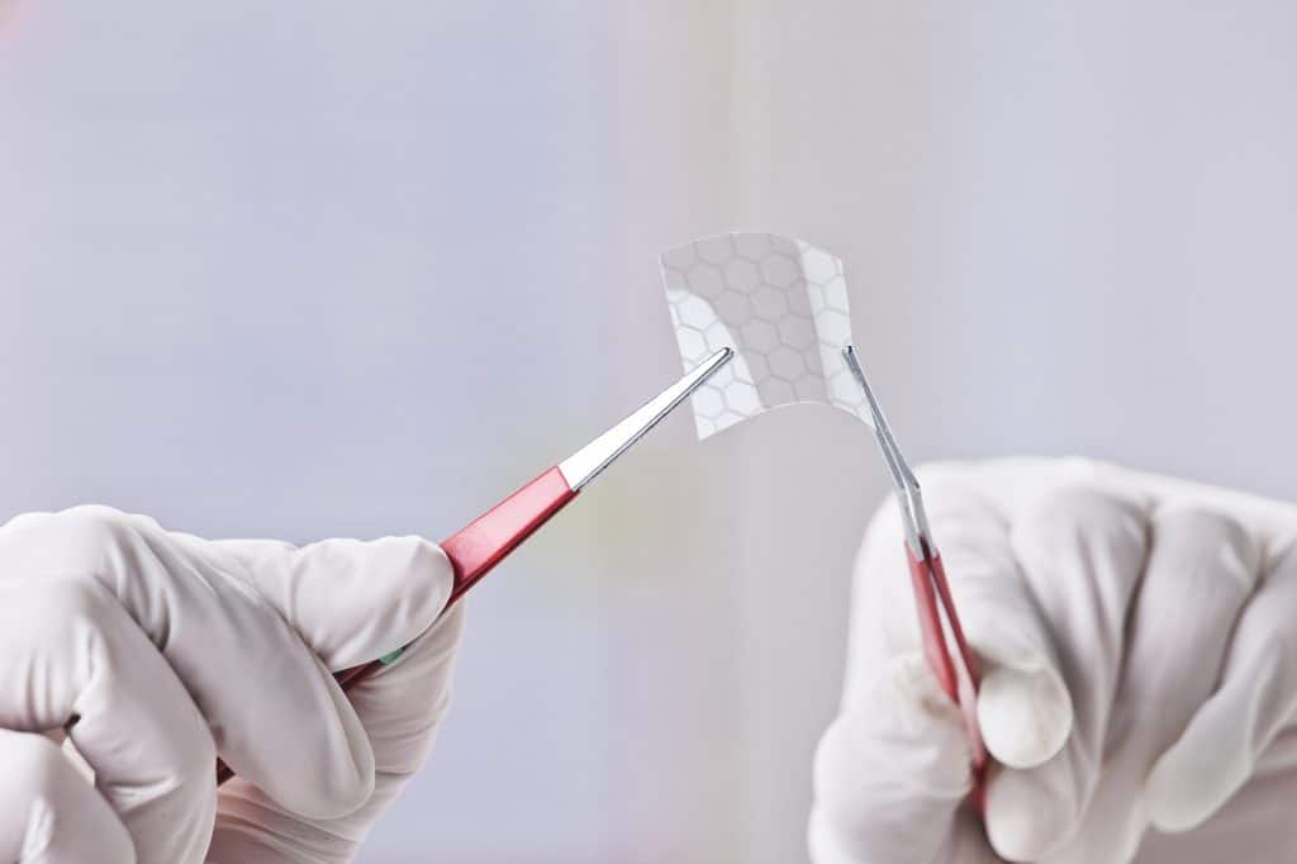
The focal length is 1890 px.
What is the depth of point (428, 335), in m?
0.45
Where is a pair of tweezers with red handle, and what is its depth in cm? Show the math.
Position in the image: (540, 503)
Endpoints: (217, 779), (726, 347)
Size in pixels = sqrt((726 - 217)^2 + (779 - 347)^2) = 668 px
True size: about 10.1 cm
Depth = focal length * true size / size in pixels = 1890 * 10.1 / 668 = 28.6 cm
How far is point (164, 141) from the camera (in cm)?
42.0
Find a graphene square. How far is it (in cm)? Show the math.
Position in the image: (760, 324)
Endpoints: (690, 245), (866, 423)
Size in pixels = sqrt((866 - 690)^2 + (423 - 245)^2) = 250 px
True size: about 4.1 cm
Depth = focal length * true size / size in pixels = 1890 * 4.1 / 250 = 31.0 cm
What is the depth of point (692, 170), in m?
0.46
